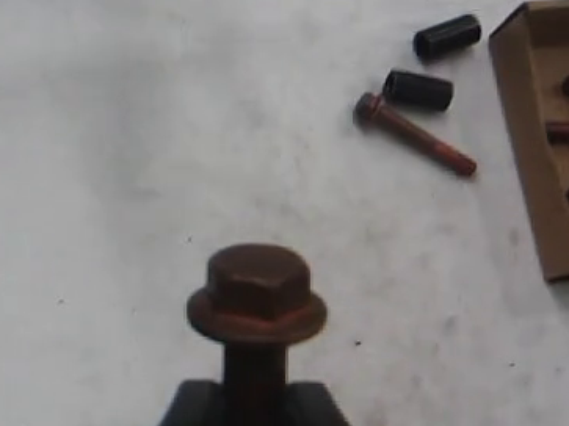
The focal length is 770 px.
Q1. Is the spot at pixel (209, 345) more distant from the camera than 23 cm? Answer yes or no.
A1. Yes

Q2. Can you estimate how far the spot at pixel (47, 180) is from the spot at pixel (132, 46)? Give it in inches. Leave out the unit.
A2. 3.3

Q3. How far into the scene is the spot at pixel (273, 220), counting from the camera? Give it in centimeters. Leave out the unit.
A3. 39.2

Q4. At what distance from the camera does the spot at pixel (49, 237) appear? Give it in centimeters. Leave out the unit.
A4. 36.4

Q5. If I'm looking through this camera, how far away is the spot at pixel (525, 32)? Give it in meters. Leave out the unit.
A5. 0.412

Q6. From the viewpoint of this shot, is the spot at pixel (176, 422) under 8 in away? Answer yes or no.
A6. Yes

